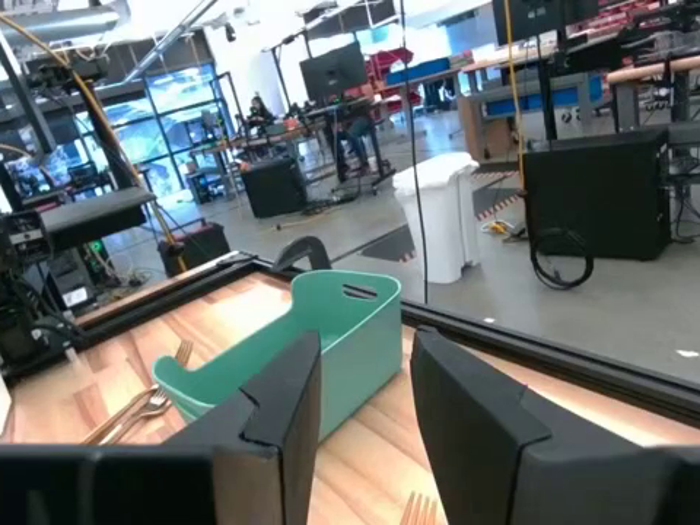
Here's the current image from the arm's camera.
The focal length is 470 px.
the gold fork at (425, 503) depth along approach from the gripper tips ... 12.8 centimetres
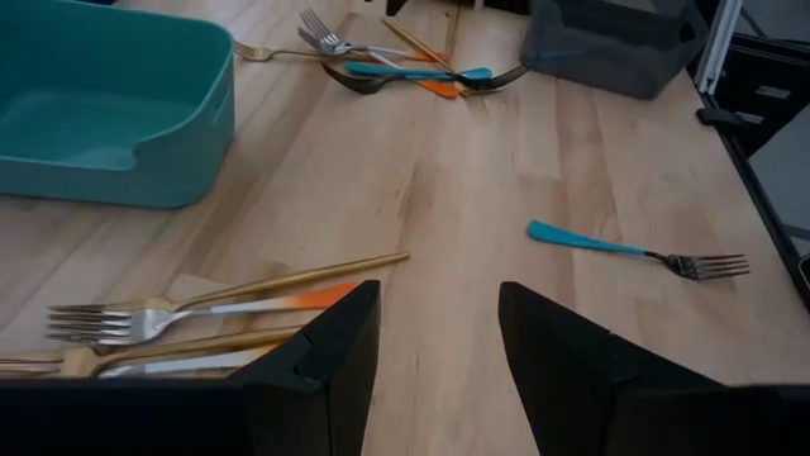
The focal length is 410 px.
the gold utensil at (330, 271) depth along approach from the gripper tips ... 16.0 centimetres
